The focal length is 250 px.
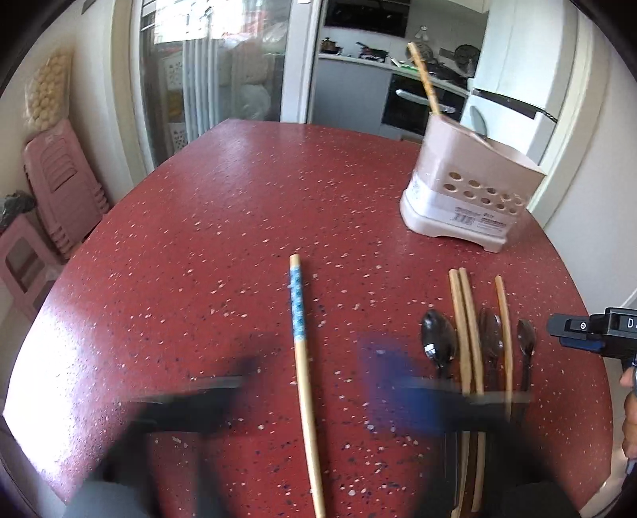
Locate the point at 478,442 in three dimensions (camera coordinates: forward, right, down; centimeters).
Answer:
(12.0, 11.5, 12.5)

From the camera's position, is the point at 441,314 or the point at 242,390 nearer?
the point at 242,390

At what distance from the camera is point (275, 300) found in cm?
19.0

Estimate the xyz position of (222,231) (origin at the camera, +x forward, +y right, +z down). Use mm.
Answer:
(235, -101, -42)

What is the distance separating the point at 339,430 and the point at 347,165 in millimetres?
359

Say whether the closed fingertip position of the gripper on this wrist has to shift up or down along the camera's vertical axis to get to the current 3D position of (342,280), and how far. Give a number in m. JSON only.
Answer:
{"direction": "up", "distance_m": 0.028}

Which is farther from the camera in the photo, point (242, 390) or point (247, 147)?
point (247, 147)

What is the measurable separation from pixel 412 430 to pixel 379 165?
0.383m

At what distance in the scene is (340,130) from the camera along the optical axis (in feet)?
1.666

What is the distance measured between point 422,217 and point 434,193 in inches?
1.35

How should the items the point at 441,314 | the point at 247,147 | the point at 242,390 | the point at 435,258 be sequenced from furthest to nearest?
the point at 247,147, the point at 435,258, the point at 441,314, the point at 242,390

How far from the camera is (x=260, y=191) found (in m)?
0.288

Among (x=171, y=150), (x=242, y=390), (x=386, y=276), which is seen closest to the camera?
(x=242, y=390)

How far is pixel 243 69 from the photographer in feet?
1.671

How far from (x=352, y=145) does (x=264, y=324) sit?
1.325 feet

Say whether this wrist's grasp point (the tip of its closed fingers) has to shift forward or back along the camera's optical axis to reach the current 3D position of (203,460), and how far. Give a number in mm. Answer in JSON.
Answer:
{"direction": "back", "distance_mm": 26}

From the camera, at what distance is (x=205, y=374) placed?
143mm

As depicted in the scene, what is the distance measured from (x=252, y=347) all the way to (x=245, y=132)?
0.464m

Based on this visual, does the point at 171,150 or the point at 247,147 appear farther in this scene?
the point at 171,150

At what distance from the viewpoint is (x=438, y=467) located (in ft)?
0.366

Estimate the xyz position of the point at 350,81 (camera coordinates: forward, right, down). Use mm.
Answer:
(1445, 222, -1443)

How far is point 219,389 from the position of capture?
5.43 inches

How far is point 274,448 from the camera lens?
0.119m

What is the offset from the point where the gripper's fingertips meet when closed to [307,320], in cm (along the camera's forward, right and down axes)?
(5.1, -1.0, 0.1)

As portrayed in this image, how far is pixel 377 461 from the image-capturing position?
0.118 meters

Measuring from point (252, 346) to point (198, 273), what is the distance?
0.280 feet

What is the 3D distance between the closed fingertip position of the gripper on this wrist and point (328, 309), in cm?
5.9
